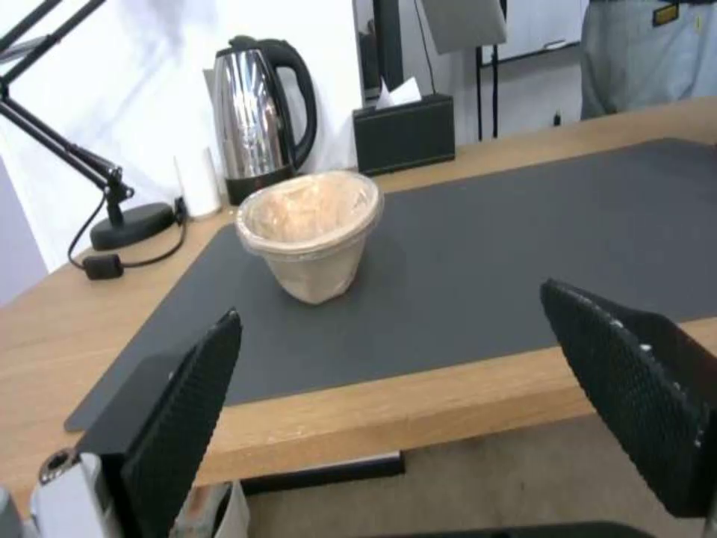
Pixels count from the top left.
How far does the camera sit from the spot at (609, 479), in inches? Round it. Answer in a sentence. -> Looking through the camera, the spot at (609, 479) is about 43 inches away.
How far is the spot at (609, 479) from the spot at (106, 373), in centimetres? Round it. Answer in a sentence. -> The segment joining the spot at (609, 479) and the spot at (106, 373) has a length of 132 centimetres.
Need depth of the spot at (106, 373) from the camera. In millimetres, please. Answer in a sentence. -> The range from the camera to the spot at (106, 373) is 327 millimetres.
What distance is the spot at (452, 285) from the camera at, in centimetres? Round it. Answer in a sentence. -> The distance from the camera to the spot at (452, 285) is 34 centimetres.
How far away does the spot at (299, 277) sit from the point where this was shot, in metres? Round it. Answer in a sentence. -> Seen from the camera, the spot at (299, 277) lies at a depth of 0.33 metres.
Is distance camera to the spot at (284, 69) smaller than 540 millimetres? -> no
